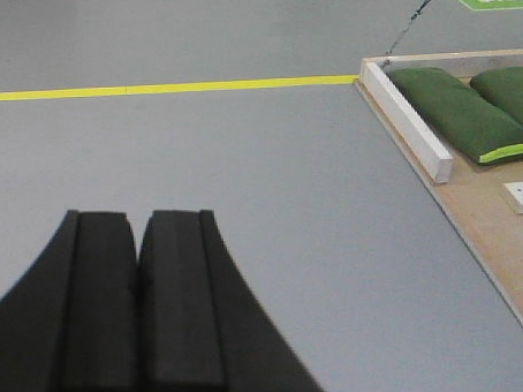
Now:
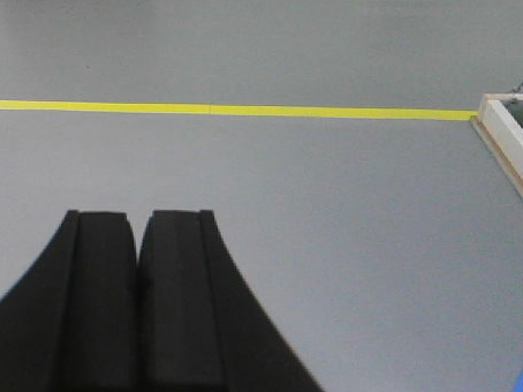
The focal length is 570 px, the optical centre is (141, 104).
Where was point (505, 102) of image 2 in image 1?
[380, 63]
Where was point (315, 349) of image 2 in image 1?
hidden
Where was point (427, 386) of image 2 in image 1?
[318, 301]
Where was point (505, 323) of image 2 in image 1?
[381, 245]
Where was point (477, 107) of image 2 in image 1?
[359, 71]
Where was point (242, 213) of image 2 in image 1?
[158, 177]
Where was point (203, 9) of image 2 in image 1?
[118, 1]
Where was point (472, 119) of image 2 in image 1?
[355, 81]
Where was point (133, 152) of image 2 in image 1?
[55, 134]
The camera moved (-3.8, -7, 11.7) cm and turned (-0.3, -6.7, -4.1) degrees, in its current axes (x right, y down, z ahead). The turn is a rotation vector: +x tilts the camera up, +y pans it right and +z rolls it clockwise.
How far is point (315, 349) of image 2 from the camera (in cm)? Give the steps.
Match in image 1: hidden, so can't triangulate
Depth ≈ 106.8 cm
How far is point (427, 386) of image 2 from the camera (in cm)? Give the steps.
Match in image 1: (318, 301)
Lens distortion: small
Without the rotation = (318, 301) rotated by (0.3, 6.7, 4.1) degrees = (378, 321)
Disparity in y = 321 - 386 = -65 px
Pixels from centre = 321 - 104 = 217 px
Depth = (focal length * move down - pixels from centre * move ahead) / disparity = (570 * (-7) - 217 * 11.7) / (-65) = (-3990 - 2538.9) / (-65) = -6528.9 / (-65) = 100.4 cm
